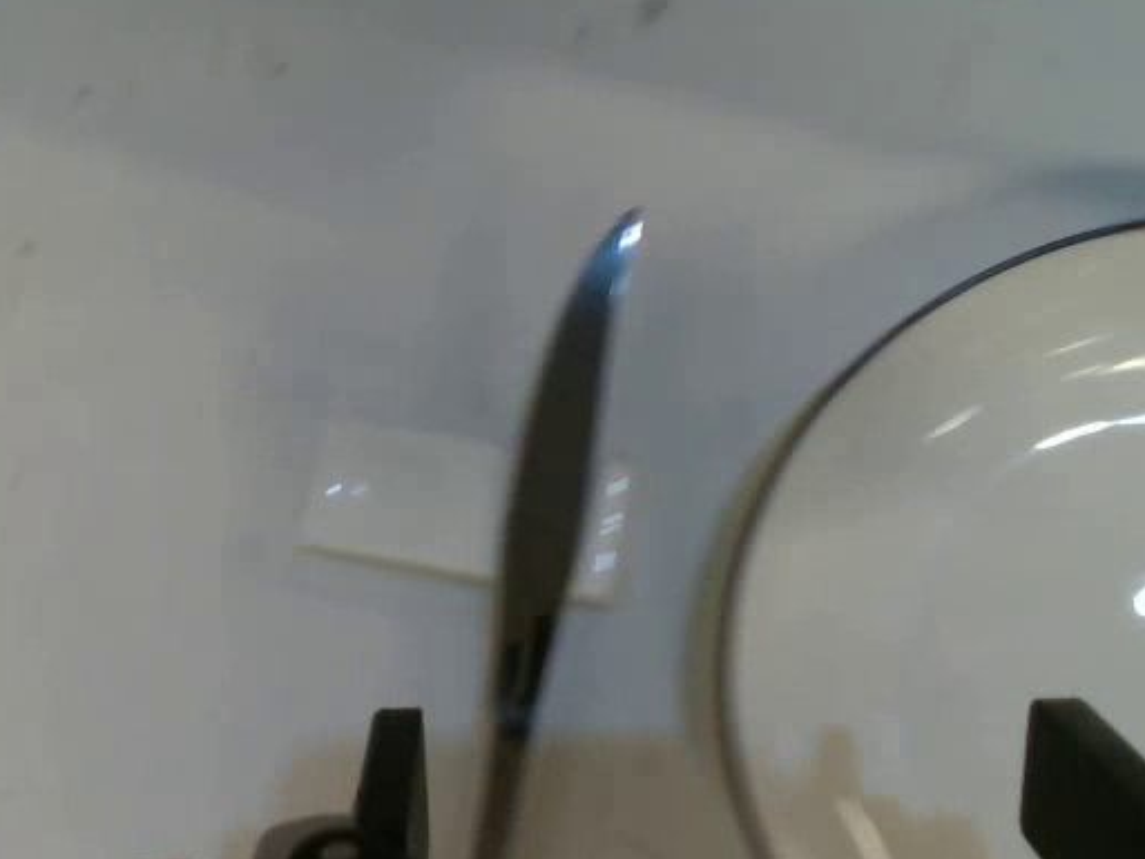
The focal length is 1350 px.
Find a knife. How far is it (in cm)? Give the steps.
Location: (547, 503)
Edges: (503, 537), (578, 554)
Apparent size = √((578 − 503)² + (554 − 537)²) = 77 px
True size ≈ 1.8 cm
Depth = focal length × true size ÷ apparent size = 1350 × 1.8 ÷ 77 = 31.6 cm
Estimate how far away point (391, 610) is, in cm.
32.0
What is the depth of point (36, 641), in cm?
33.7
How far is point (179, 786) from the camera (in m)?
0.32
